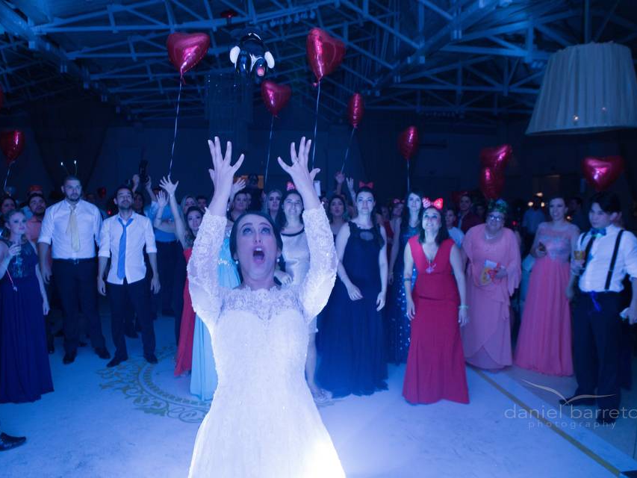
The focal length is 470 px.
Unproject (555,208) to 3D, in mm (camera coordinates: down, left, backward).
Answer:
(-285, -2178, -4406)

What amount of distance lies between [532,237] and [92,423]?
27.5ft

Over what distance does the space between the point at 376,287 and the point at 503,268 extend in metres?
1.37

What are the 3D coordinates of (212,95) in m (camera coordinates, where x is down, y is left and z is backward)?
(-3.28, 2.44, -10.76)

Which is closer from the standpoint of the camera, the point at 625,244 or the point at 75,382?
the point at 625,244

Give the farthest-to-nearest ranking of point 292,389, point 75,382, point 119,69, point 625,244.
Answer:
point 119,69, point 75,382, point 625,244, point 292,389

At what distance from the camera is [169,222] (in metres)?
5.49

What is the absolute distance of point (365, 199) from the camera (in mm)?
3832

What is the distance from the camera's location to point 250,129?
1469cm

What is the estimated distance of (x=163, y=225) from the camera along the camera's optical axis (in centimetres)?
539

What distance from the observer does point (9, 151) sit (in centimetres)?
798

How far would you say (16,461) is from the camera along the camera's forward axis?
278 centimetres

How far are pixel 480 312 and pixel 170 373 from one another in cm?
295

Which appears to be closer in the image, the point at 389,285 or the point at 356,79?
the point at 389,285

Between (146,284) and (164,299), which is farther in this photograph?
(164,299)

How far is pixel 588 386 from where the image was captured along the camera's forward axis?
3.59m

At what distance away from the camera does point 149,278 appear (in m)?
5.79

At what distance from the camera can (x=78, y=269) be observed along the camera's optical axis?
438 cm

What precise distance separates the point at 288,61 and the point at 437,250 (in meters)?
9.42

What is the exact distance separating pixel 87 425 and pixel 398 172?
12.3 metres

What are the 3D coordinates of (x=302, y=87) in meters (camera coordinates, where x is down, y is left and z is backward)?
(-4.49, 0.49, -13.91)

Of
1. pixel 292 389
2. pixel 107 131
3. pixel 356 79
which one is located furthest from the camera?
pixel 107 131

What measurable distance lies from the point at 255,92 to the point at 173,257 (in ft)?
31.5
